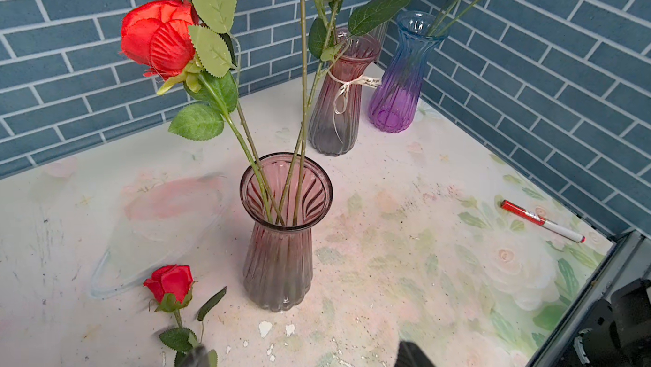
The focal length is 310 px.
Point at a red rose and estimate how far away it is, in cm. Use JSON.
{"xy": [155, 41], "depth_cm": 25.3}
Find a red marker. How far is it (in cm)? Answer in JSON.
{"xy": [509, 206], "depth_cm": 62.5}
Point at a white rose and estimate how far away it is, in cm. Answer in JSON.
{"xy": [518, 264], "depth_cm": 55.4}
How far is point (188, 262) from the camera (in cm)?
49.9
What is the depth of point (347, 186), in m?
0.624
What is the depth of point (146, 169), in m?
0.602
